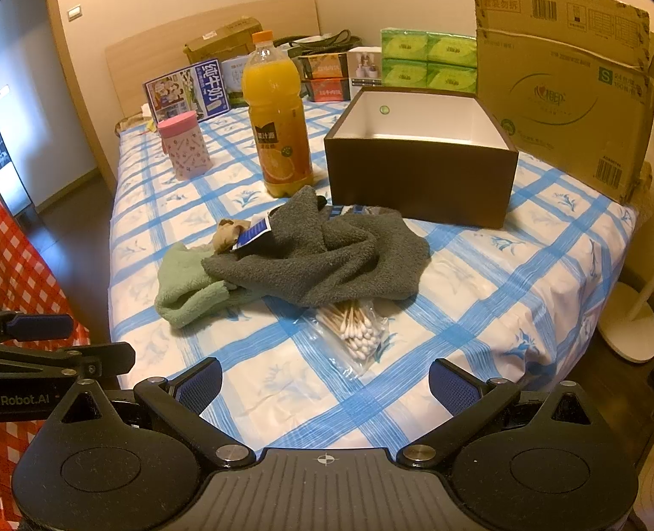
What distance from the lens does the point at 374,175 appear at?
1.291 ft

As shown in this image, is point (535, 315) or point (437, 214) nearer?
point (535, 315)

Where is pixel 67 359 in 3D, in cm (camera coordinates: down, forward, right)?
(4.2, 10.9, -12.2)

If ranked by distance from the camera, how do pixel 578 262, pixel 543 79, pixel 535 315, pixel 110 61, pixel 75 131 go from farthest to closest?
pixel 75 131 > pixel 110 61 > pixel 543 79 > pixel 578 262 > pixel 535 315

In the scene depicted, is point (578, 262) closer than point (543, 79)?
Yes

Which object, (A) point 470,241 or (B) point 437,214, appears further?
(B) point 437,214

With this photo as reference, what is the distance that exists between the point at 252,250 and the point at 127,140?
1174 mm

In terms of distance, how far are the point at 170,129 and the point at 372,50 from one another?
1.979 feet

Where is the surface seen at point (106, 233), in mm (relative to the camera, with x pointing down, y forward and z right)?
(-223, 1653, -1385)

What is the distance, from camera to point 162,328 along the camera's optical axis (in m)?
0.331

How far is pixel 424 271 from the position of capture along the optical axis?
13.88 inches

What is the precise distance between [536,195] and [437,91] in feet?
0.996

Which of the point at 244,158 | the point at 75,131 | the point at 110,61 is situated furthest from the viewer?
the point at 75,131

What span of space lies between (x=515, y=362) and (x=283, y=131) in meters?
0.426

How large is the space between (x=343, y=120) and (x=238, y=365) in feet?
1.227

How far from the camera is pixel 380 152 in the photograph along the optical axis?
36.9cm

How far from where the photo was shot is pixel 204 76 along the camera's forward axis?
93.5cm

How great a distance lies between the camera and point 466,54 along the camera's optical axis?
22.95 inches

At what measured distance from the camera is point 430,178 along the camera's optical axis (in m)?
0.374

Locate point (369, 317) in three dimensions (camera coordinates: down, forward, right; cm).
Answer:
(4.7, 28.6, 3.9)

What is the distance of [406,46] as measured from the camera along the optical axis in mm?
660

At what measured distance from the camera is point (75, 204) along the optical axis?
211.2cm

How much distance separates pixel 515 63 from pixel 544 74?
0.240 ft
